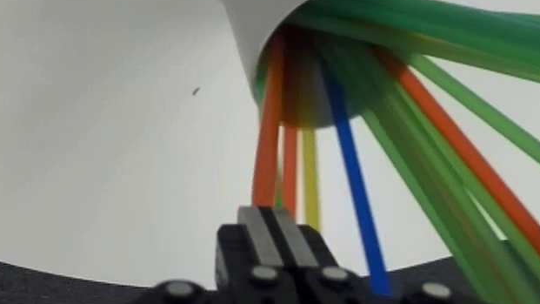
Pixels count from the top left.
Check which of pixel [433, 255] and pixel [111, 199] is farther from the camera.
Pixel [433, 255].

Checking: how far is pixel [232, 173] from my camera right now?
19.5 inches.

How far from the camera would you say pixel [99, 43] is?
14.8 inches.

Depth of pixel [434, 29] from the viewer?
10.6 inches.

